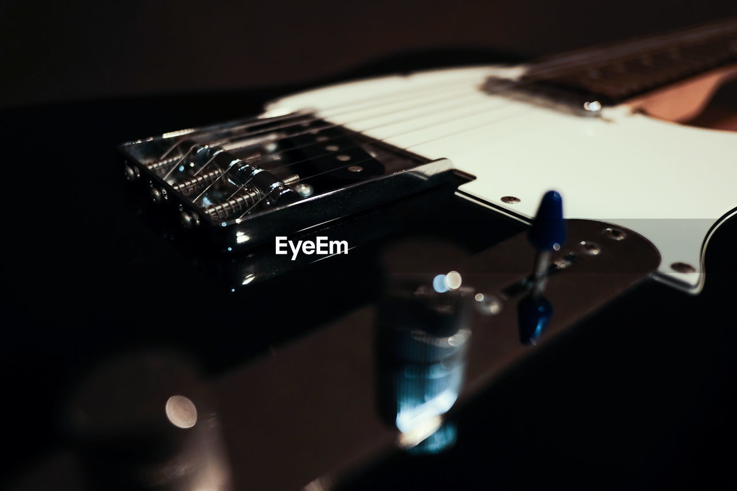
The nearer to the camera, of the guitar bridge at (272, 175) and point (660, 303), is point (660, 303).
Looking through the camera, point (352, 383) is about 15 cm away.
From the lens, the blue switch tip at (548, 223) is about 17 cm away.
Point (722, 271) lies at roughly 18 cm from the camera.
